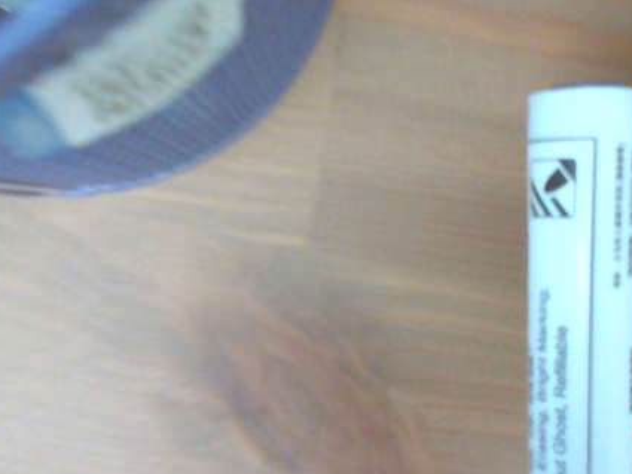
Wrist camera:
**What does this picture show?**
A blurry close-up of a wooden surface with a white, printed marker on the right and part of a rounded blue-purple object with a pale label at the top left.

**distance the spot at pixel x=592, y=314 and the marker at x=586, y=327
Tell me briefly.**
About 0.2 centimeters.

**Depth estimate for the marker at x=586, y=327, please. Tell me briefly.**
It's roughly 12.5 centimeters from the lens.

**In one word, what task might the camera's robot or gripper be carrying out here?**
Grasping

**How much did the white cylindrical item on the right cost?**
The photo doesn't show its price, so I can't tell.

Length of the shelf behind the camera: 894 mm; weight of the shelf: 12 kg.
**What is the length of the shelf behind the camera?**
894 mm

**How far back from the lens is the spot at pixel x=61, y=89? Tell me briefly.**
I'd estimate 9.2 centimeters.

